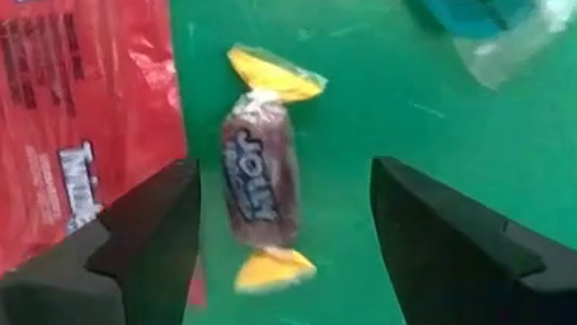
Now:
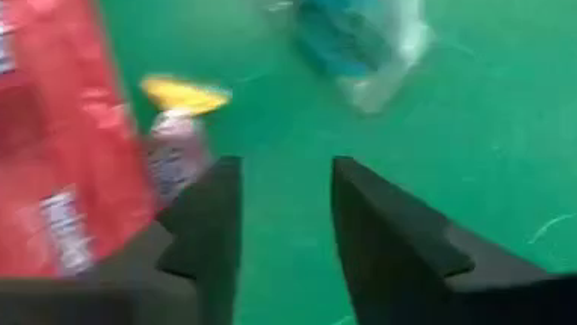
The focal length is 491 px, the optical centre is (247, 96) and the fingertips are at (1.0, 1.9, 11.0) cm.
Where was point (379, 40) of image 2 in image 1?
out of view
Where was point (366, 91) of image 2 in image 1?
[490, 59]
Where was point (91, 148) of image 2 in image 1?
[132, 104]
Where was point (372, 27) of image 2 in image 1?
out of view
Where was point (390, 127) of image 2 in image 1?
[517, 108]
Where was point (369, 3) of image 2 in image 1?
out of view
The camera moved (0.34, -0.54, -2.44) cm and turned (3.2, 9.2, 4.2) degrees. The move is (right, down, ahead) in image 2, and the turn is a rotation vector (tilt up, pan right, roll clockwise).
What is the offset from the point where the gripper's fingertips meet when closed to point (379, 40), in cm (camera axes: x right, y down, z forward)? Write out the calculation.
In image 1: out of view, so can't triangulate
Estimated depth ≈ 14.3 cm
Right of the camera = (x - centre x) · depth / focal length = (379 - 247) · 14.3 / 491 = 3.8 cm
Down from the camera = (y - centre y) · depth / focal length = (40 - 96) · 14.3 / 491 = -1.6 cm
From the fingertips = (right, down, depth) - fingertips = (3.8, -1.6, 14.3) - (1.0, 1.9, 11.0) = (2.8, -3.5, 3.3) cm
Between the fingers? no
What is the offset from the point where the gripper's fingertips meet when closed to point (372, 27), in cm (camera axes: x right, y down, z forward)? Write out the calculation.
In image 1: out of view, so can't triangulate
Estimated depth ≈ 13.9 cm
Right of the camera = (x - centre x) · depth / focal length = (372 - 247) · 13.9 / 491 = 3.5 cm
Down from the camera = (y - centre y) · depth / focal length = (27 - 96) · 13.9 / 491 = -2.0 cm
From the fingertips = (right, down, depth) - fingertips = (3.5, -2.0, 13.9) - (1.0, 1.9, 11.0) = (2.5, -3.9, 2.9) cm
Between the fingers? no
